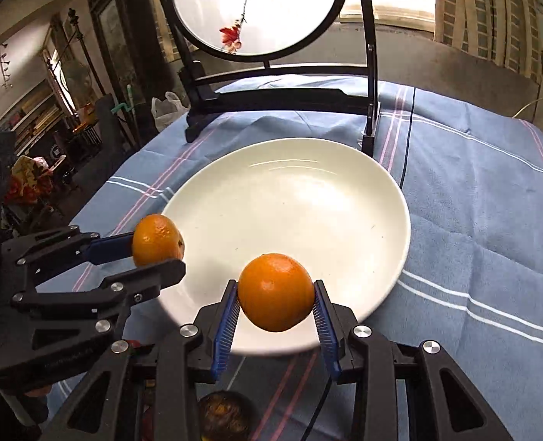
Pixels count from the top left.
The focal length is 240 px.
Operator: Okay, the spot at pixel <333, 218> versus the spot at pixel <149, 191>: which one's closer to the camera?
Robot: The spot at pixel <333, 218>
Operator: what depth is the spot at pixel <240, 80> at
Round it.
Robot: 60 cm
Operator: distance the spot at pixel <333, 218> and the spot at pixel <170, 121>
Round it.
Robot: 117 cm
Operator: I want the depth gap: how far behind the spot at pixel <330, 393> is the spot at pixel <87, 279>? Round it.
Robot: 12 cm
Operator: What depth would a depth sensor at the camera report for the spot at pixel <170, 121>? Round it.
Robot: 109 cm
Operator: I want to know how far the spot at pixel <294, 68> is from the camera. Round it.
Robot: 31 cm
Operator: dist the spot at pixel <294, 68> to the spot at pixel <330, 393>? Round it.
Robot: 40 cm
